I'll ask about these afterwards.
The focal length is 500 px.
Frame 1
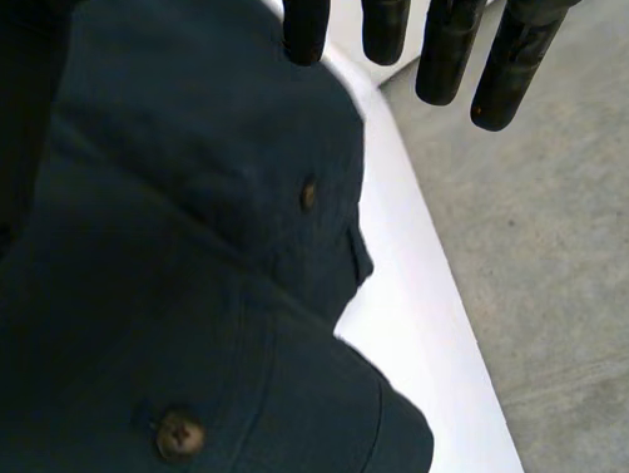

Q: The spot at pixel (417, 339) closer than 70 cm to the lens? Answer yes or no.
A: yes
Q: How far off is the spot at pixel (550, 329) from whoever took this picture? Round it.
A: 60 cm
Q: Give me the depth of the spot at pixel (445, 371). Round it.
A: 52 cm
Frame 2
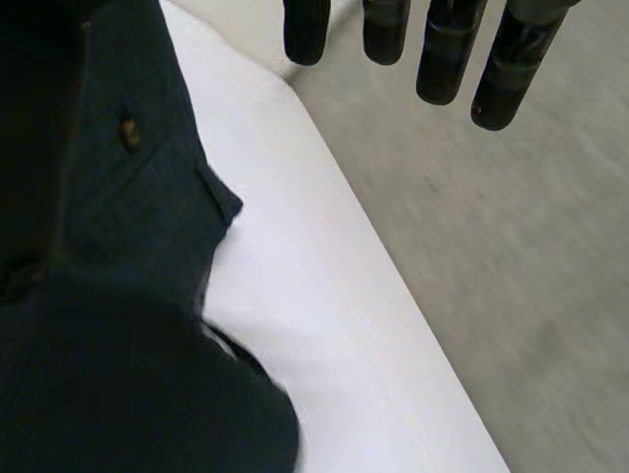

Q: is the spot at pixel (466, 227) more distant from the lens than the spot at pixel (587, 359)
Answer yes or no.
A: yes
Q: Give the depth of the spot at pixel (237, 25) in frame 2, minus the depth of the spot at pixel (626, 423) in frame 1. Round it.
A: 24 cm
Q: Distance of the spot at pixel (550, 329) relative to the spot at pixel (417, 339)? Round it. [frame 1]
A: 21 cm
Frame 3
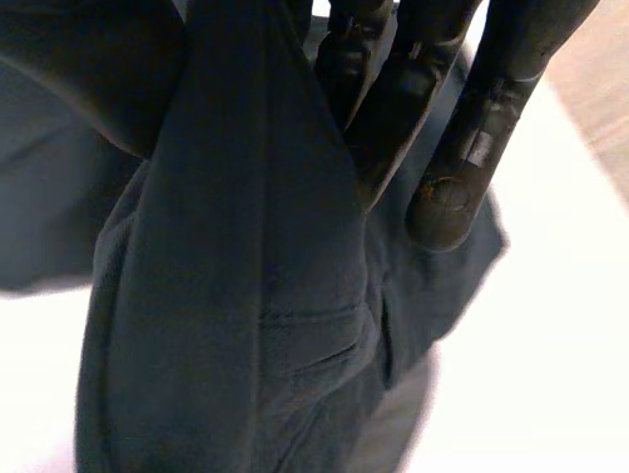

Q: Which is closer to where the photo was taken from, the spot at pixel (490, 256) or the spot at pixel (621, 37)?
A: the spot at pixel (490, 256)
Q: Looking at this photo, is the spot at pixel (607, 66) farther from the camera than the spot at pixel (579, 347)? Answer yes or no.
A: yes
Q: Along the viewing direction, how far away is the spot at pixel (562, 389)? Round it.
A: 41 cm
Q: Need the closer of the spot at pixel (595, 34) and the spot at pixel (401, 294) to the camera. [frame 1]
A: the spot at pixel (401, 294)
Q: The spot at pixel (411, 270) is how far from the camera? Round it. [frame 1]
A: 58 cm
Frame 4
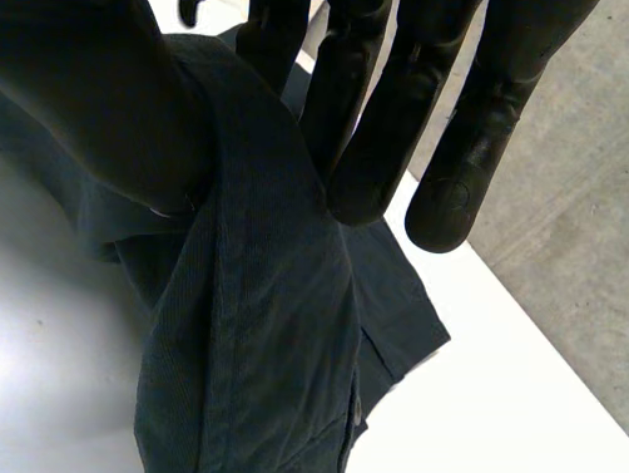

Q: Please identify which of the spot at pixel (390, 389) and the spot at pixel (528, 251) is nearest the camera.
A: the spot at pixel (390, 389)
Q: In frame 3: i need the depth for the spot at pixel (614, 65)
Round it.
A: 64 cm
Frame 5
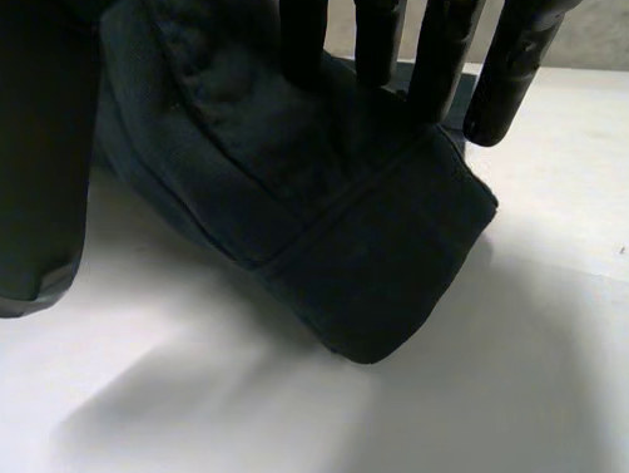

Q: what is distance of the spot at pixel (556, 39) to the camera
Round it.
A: 62 cm
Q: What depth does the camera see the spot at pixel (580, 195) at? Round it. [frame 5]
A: 25 cm
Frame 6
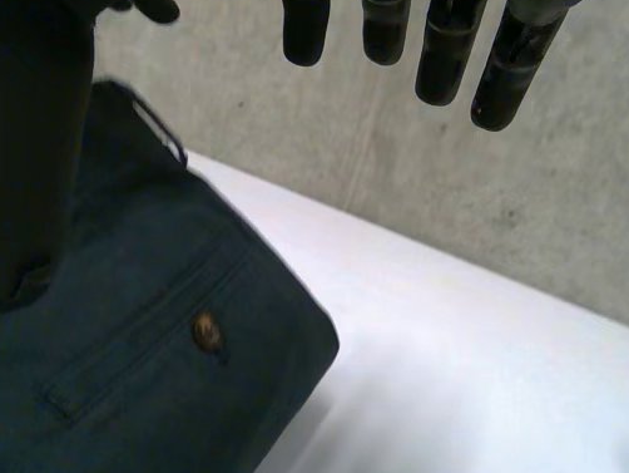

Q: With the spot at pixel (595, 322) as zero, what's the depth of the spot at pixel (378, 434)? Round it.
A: -26 cm
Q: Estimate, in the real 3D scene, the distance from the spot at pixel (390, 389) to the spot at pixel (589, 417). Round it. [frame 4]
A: 33 cm
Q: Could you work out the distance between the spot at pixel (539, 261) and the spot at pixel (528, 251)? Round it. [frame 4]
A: 2 cm
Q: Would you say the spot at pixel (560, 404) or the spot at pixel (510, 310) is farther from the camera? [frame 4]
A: the spot at pixel (510, 310)
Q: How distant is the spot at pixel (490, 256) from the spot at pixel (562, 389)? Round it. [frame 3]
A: 12 cm
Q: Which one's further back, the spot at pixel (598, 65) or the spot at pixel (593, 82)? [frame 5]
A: the spot at pixel (598, 65)
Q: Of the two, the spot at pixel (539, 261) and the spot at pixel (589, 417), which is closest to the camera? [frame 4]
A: the spot at pixel (589, 417)
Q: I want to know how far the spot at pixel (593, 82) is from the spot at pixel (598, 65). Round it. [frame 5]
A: 11 cm
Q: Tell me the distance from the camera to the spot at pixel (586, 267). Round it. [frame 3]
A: 53 cm
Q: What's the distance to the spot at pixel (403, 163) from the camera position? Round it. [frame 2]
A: 70 cm
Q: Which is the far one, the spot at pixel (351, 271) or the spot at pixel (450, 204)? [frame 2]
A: the spot at pixel (450, 204)
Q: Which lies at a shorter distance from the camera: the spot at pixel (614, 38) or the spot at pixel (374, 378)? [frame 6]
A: the spot at pixel (374, 378)
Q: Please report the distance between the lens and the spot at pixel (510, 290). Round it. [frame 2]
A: 58 cm
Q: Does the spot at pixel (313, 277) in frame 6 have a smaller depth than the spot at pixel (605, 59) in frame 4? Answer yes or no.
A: yes
